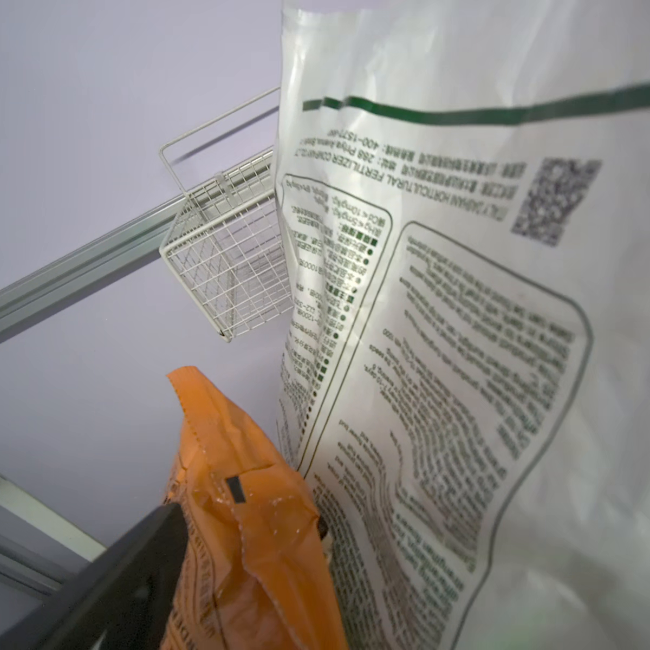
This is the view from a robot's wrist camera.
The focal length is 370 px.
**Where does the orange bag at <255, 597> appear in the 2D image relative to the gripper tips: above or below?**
The orange bag at <255, 597> appears below the gripper tips in the 2D image.

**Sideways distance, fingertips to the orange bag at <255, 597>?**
From here, 0.032 meters to the left.

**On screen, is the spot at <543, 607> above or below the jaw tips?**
The spot at <543, 607> appears below the jaw tips in the photo.

